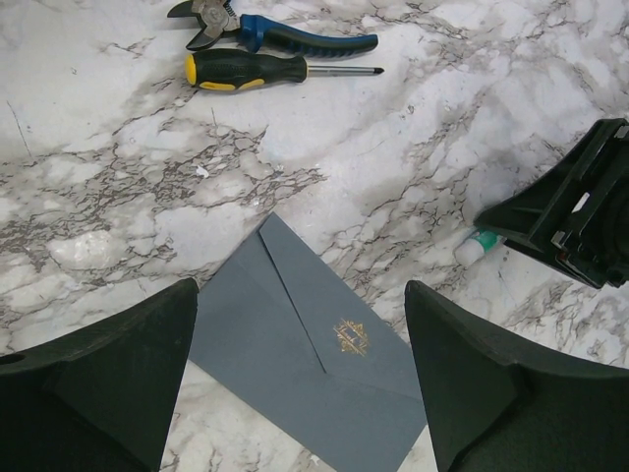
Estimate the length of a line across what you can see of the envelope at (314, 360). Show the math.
Real size ≈ 11.1 cm
Edges: (262, 414), (368, 307)
Size in the image = √((368 - 262)² + (414 - 307)²) = 151 px
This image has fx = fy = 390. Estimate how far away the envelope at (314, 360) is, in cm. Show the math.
Distance from the camera = focal length · real size / size in the image = 390 · 11.1 / 151 = 28.7 cm
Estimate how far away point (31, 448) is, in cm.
6.5
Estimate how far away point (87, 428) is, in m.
0.078
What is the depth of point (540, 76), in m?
0.402
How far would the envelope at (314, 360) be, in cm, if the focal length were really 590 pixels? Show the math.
Distance from the camera = focal length · real size / size in the image = 590 · 11.1 / 151 = 43.4 cm
